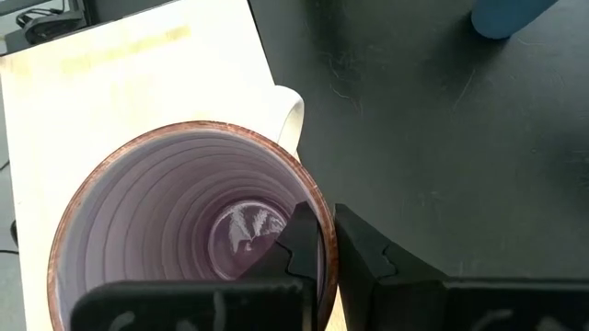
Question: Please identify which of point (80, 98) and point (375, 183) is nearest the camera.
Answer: point (80, 98)

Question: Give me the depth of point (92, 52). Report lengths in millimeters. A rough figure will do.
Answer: roughly 226 mm

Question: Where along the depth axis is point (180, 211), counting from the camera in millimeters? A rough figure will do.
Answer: roughly 136 mm

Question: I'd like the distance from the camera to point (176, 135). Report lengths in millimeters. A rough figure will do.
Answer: roughly 97 mm

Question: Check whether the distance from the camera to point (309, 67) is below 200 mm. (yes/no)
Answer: no

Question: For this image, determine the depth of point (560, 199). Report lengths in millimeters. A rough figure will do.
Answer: roughly 316 mm

